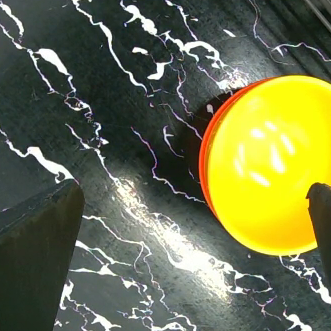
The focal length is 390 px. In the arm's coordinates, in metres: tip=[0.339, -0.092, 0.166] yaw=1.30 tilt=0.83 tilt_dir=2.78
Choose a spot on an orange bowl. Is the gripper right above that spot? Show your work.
Orange bowl: at (286, 161)
Spot straight below the gripper: (179, 157)
Offset right in the picture ≈ 0.073 m
Offset up in the picture ≈ 0.000 m
Picture right, in the arm's axes = (cos(yaw), sin(yaw)) = (cos(1.30), sin(1.30)) = (0.267, 0.964)
Picture up, in the arm's axes = (-sin(yaw), cos(yaw)) = (-0.964, 0.267)
Move = offset right · picture right + offset up · picture up = 0.073 · (0.267, 0.964) + 0.000 · (-0.964, 0.267) = (0.019, 0.070) m
New position = tip + move = (0.339, -0.092) + (0.019, 0.070) = (0.358, -0.022) m
Length of the move = √(0.019² + 0.070²) = 0.073 m
Lined up (within 0.02 m)? 0.073 ≥ 0.02, so no
